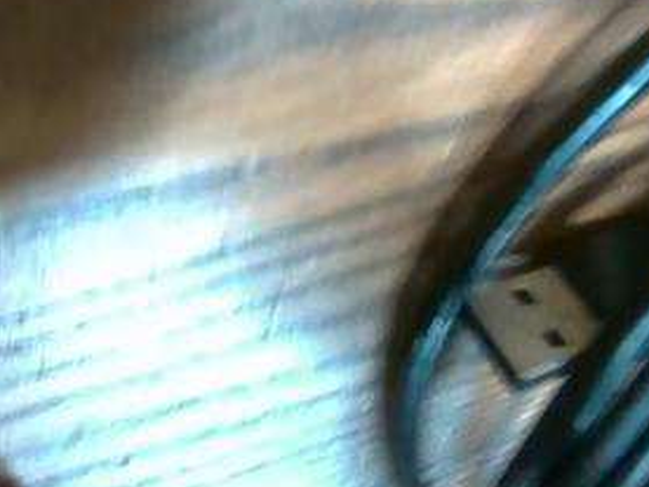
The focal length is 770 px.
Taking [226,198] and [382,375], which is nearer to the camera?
[226,198]

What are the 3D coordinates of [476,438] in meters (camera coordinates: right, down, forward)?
(0.023, 0.030, 0.115)

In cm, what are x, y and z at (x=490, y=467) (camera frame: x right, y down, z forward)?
(2.6, 3.6, 12.1)

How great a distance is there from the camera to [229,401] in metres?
0.093

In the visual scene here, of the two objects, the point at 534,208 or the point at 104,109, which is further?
the point at 534,208

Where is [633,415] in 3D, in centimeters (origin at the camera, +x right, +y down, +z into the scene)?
(3.6, 2.0, 9.0)

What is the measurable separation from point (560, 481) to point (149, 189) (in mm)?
60

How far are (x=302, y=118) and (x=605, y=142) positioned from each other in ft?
0.125

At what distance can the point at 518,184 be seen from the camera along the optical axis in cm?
8.9

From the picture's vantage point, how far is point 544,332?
0.094 metres

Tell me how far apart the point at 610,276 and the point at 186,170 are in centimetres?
5.6

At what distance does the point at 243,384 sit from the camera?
93 mm

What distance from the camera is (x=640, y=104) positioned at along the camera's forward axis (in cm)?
8.9

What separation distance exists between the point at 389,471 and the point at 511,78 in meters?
0.061

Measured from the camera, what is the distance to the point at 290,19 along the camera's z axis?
0.069 m

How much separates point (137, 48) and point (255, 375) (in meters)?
0.043

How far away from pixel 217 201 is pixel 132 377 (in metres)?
0.024

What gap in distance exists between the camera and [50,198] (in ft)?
0.233

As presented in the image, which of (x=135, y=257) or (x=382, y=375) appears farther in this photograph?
(x=382, y=375)

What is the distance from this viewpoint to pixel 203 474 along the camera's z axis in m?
0.099

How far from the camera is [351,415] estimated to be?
102mm
